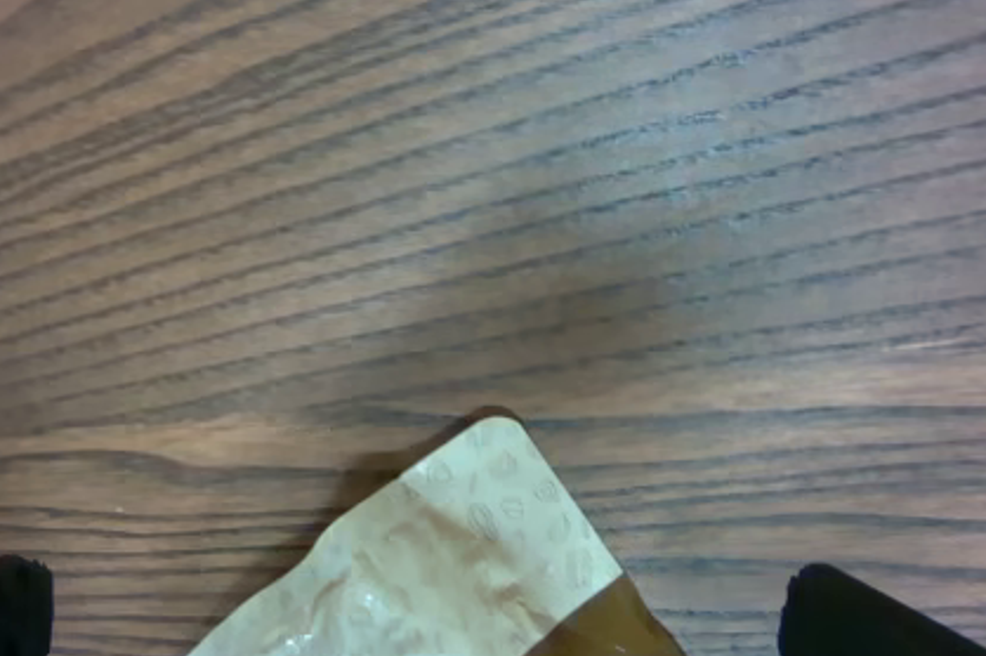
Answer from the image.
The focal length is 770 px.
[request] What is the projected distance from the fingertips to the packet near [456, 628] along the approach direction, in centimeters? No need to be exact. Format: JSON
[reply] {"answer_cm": 5}
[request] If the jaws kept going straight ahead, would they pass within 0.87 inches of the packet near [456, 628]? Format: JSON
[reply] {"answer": false}
